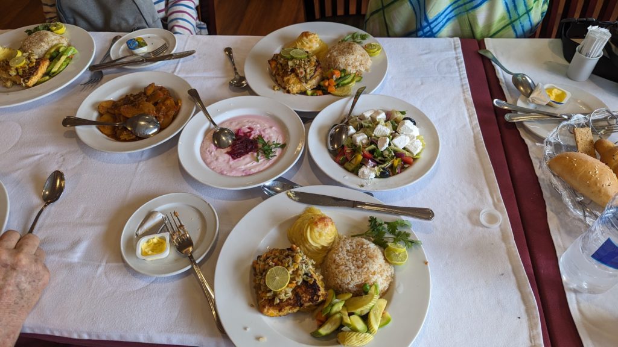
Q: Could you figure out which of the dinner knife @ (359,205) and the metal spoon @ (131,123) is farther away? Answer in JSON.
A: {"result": "metal spoon"}
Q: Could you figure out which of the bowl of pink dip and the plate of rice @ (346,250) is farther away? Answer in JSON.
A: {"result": "bowl of pink dip"}
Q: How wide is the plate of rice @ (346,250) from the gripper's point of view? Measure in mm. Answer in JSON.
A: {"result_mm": 293}
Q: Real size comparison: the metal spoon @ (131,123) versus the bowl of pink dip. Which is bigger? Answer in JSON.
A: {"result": "bowl of pink dip"}
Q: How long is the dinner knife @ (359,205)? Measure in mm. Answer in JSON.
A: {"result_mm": 223}
